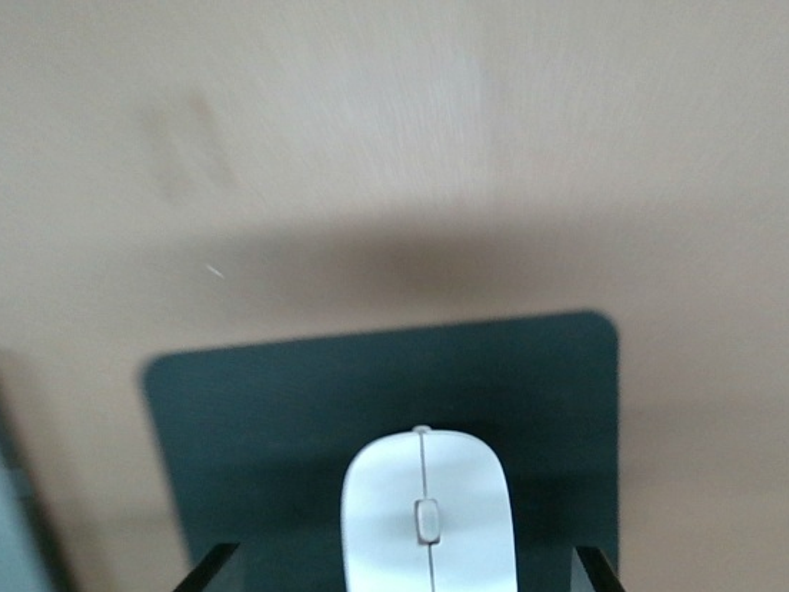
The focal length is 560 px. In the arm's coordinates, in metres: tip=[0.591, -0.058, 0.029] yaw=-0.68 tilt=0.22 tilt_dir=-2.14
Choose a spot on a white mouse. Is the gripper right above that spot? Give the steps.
White mouse: at (426, 499)
Going straight down, the gripper lands at: (411, 515)
Error right in the picture ≈ 0.005 m
Error up in the picture ≈ 0.004 m
Picture right, in the arm's axes = (cos(yaw), sin(yaw)) = (cos(-0.68), sin(-0.68)) = (0.778, -0.629)
Picture up, in the arm's axes = (-sin(yaw), cos(yaw)) = (0.629, 0.778)
Move = error right · picture right + error up · picture up = 0.005 · (0.778, -0.629) + 0.004 · (0.629, 0.778) = (0.006, 0.000) m
New position = tip + move = (0.591, -0.058) + (0.006, 0.000) = (0.597, -0.058) m
Length of the move = √(0.006² + 0.000²) = 0.006 m
Lined up (within 0.02 m)? 0.006 < 0.02, so yes
